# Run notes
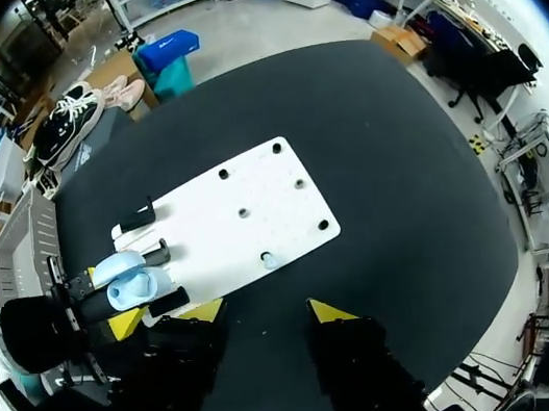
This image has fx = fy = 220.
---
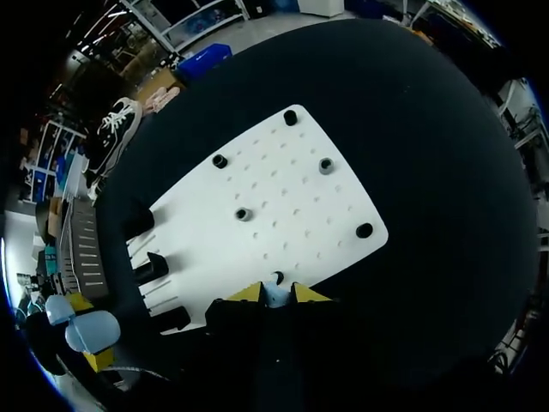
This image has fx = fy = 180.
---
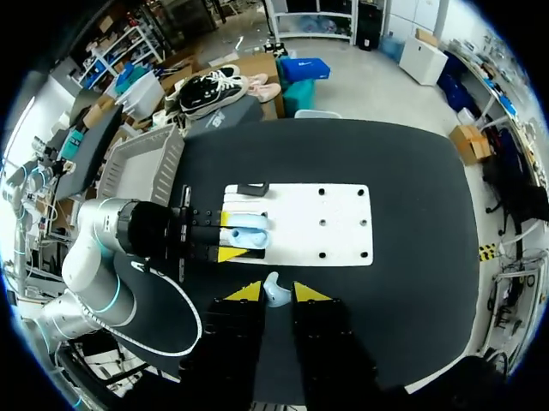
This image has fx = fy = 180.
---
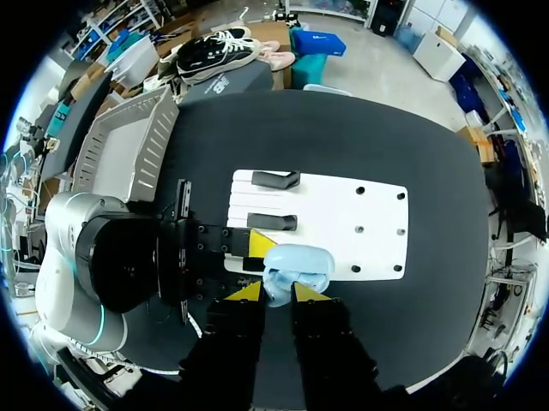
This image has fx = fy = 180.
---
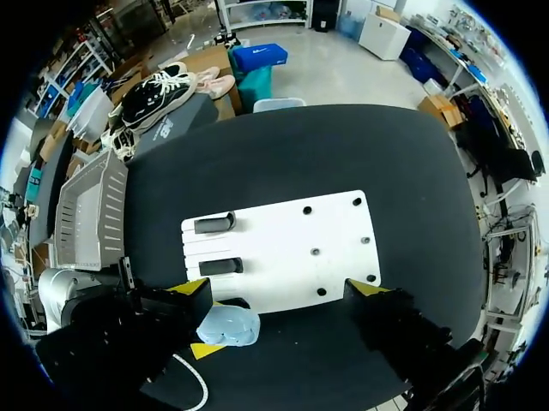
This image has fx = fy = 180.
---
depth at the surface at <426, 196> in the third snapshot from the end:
31.9 centimetres
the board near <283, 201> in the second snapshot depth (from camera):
15.3 centimetres
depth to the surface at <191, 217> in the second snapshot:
17.4 centimetres
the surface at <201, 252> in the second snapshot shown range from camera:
16.6 centimetres
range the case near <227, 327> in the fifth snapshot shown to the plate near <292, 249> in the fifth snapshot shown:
16.5 centimetres
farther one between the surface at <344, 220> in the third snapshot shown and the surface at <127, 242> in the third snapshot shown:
the surface at <344, 220> in the third snapshot shown
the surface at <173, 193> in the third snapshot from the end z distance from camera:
40.9 centimetres
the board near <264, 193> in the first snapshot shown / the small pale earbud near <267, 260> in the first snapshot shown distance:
8.8 centimetres
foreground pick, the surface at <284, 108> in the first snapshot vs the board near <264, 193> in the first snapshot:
the board near <264, 193> in the first snapshot
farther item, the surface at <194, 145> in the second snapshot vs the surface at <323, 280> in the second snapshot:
the surface at <194, 145> in the second snapshot
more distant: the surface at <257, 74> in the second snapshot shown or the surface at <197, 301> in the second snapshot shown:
the surface at <257, 74> in the second snapshot shown
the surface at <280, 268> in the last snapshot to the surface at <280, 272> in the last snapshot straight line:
0.5 centimetres
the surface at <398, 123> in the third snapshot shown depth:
121.6 centimetres
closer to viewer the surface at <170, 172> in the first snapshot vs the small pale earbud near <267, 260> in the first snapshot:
the small pale earbud near <267, 260> in the first snapshot
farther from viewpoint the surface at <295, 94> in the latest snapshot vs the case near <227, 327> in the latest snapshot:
the surface at <295, 94> in the latest snapshot
